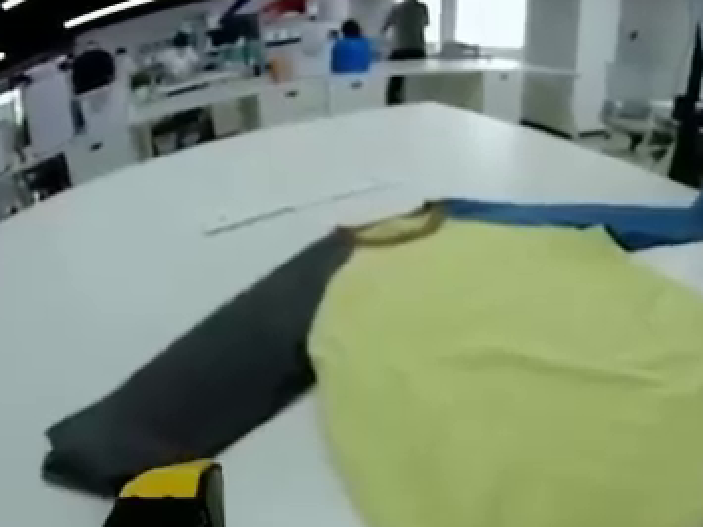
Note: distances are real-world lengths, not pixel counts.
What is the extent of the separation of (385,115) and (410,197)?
1.963ft

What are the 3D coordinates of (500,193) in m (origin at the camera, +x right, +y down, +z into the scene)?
(0.204, -0.101, 0.557)

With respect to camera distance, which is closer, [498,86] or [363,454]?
[363,454]

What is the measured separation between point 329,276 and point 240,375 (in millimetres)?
138

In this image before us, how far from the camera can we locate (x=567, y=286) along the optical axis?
0.342 m

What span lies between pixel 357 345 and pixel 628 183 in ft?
1.828

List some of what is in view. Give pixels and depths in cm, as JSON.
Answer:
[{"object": "dark grey sleeve", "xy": [200, 387], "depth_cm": 29.1}]

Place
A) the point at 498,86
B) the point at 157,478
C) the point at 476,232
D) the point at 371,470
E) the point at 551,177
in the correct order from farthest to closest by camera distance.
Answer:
1. the point at 498,86
2. the point at 551,177
3. the point at 476,232
4. the point at 371,470
5. the point at 157,478

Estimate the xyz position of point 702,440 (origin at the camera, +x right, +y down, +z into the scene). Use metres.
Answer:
(0.214, 0.113, 0.178)

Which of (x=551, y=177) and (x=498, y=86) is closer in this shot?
(x=551, y=177)

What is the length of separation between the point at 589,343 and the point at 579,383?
0.147ft

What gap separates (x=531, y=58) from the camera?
399.3cm

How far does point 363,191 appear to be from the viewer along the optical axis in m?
0.602

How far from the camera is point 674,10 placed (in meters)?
2.972

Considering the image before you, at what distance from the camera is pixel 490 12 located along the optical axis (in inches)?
191.13

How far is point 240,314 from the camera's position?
36.8 cm

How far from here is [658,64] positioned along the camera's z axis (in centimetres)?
337.4

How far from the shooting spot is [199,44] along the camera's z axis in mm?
5212
